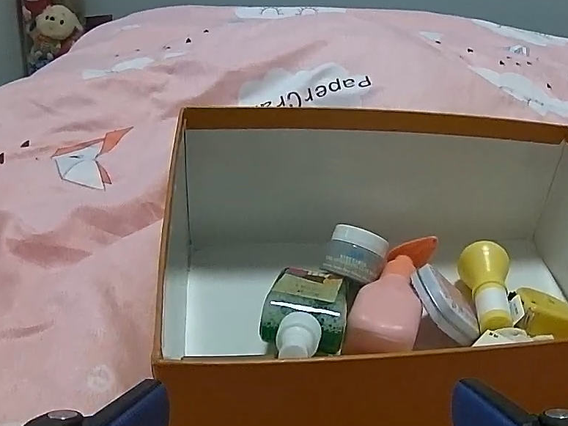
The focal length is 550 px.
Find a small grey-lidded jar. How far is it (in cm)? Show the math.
Position in the image: (355, 252)
Edges: (328, 242), (383, 265)
Apparent size = √((383 − 328)² + (265 − 242)²) = 60 px
Actual size ≈ 3.9 cm
Depth = focal length × actual size / apparent size = 550 × 3.9 / 60 = 35.8 cm
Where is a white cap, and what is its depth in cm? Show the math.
Position in the image: (304, 321)
Edges: (276, 335), (321, 335)
Apparent size = 321 − 276 = 45 px
Actual size ≈ 2.3 cm
Depth = focal length × actual size / apparent size = 550 × 2.3 / 45 = 28.1 cm
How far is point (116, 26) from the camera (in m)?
1.101
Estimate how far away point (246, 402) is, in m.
0.195
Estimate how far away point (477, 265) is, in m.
0.375
